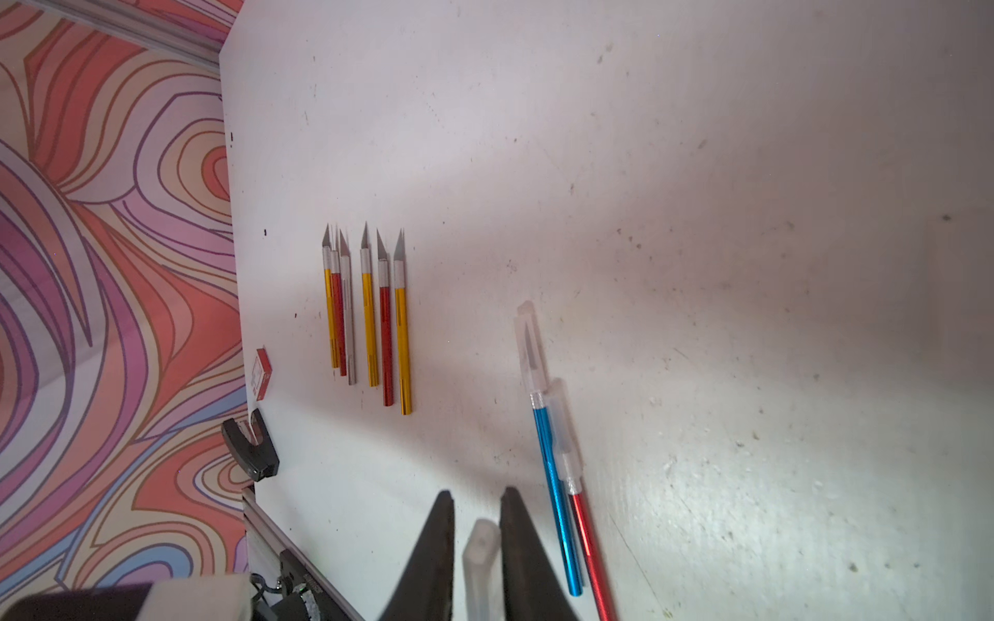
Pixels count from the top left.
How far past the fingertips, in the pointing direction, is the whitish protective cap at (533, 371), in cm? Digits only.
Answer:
9.6
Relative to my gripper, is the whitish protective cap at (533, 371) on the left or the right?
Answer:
right
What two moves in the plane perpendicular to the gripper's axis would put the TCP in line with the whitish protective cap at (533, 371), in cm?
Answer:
right by 2.8, down by 2.7
